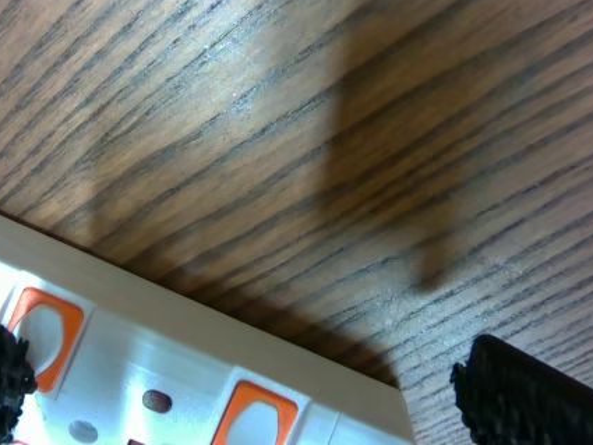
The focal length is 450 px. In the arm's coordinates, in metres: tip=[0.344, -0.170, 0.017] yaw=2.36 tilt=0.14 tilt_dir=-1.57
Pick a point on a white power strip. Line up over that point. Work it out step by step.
White power strip: pixel (162, 374)
Spot straight below the gripper: (260, 292)
Offset right in the picture ≈ -0.021 m
Offset up in the picture ≈ -0.009 m
Picture right, in the arm's axes = (cos(yaw), sin(yaw)) = (cos(2.36), sin(2.36)) = (-0.710, 0.704)
Picture up, in the arm's axes = (-sin(yaw), cos(yaw)) = (-0.704, -0.710)
Move = offset right × picture right + offset up × picture up = -0.021 × (-0.710, 0.704) + (-0.009) × (-0.704, -0.710) = (0.021, -0.008) m
Target = tip + move = (0.344, -0.170) + (0.021, -0.008) = (0.365, -0.178) m
Length of the move = √(0.021² + (-0.008)²) = 0.022 m
Lined up before moving (within 0.02 m)? 0.022 ≥ 0.02, so no
